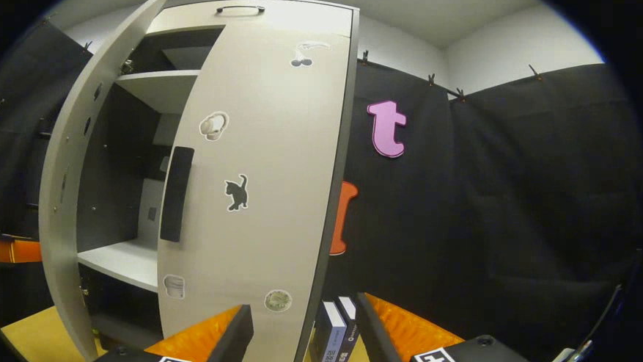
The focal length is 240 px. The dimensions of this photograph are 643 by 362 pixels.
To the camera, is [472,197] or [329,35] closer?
[329,35]

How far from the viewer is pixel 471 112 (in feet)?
3.195

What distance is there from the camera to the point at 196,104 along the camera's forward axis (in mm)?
316

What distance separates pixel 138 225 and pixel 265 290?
59.0 cm

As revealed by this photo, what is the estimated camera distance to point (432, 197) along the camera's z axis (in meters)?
0.978

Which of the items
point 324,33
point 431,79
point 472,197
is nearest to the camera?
point 324,33

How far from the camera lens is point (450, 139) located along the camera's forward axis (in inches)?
41.07

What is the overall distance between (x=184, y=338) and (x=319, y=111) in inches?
14.47

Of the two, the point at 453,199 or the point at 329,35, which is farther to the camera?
the point at 453,199

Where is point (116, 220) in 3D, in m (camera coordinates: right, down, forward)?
(-0.556, 0.107, 0.448)

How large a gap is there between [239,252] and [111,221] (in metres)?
0.445

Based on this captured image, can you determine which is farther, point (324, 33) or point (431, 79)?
point (431, 79)

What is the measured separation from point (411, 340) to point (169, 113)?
880 millimetres

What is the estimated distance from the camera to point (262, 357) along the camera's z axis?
11.96 inches

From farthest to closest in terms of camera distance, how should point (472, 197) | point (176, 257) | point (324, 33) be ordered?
point (472, 197) → point (324, 33) → point (176, 257)

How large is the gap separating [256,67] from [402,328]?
42.4 cm

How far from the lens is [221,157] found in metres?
0.317

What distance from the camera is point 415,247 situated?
93.2 cm

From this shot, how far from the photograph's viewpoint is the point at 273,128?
13.47 inches

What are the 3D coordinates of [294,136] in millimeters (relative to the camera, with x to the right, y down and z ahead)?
(-40, -77, 350)

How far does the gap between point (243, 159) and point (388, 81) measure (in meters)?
1.019

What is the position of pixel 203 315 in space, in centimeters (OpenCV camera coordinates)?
(-19.0, 24.7, 28.8)

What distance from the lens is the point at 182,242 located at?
0.292m
